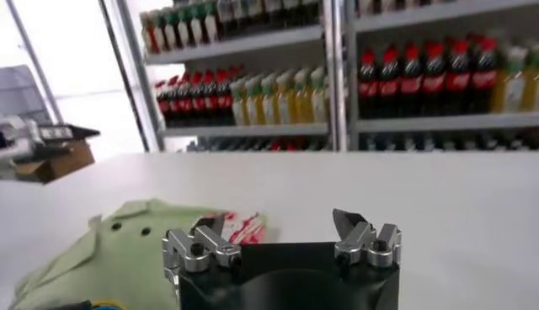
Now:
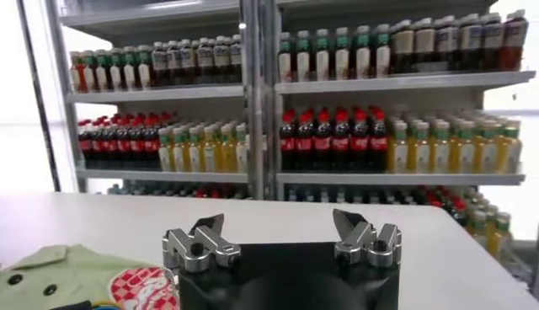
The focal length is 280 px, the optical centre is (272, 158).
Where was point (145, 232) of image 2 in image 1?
[248, 189]
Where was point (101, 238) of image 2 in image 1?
[209, 195]
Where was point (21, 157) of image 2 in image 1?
[109, 121]
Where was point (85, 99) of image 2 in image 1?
[158, 61]
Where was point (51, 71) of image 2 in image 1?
[121, 37]
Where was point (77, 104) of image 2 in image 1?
[148, 67]
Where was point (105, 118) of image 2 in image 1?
[177, 78]
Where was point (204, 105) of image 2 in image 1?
[270, 55]
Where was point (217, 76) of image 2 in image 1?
[288, 20]
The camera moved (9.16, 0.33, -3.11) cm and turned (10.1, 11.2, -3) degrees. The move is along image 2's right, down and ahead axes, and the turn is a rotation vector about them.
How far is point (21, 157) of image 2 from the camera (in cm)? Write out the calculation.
In image 1: (109, 121)
Lens distortion: small
Without the rotation = (109, 121) rotated by (-10.1, -11.2, 3) degrees = (29, 158)
Parallax in x = 29 − 21 = 8 px, too small to triangulate
Depth ≈ 226.4 cm
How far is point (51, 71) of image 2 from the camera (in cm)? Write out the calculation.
In image 1: (121, 37)
Lens distortion: small
Without the rotation = (121, 37) rotated by (-10.1, -11.2, 3) degrees = (60, 71)
Parallax in x = 60 − 51 = 9 px, too small to triangulate
Depth ≈ 200.8 cm
